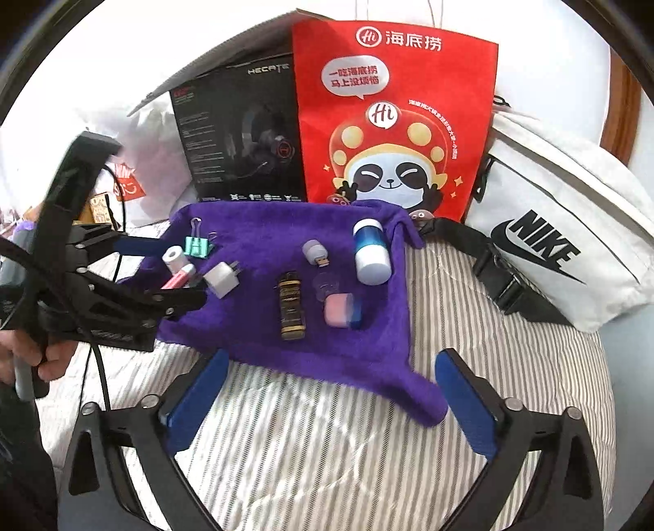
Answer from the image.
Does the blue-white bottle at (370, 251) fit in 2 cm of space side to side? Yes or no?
no

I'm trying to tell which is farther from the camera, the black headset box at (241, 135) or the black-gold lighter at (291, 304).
The black headset box, it's more distant.

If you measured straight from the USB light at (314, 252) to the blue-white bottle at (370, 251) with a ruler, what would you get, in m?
Approximately 0.06 m.

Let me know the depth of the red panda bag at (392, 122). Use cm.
The depth is 24 cm.

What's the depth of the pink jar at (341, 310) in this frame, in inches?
About 9 in.

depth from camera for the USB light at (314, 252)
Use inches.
About 11 in from the camera.

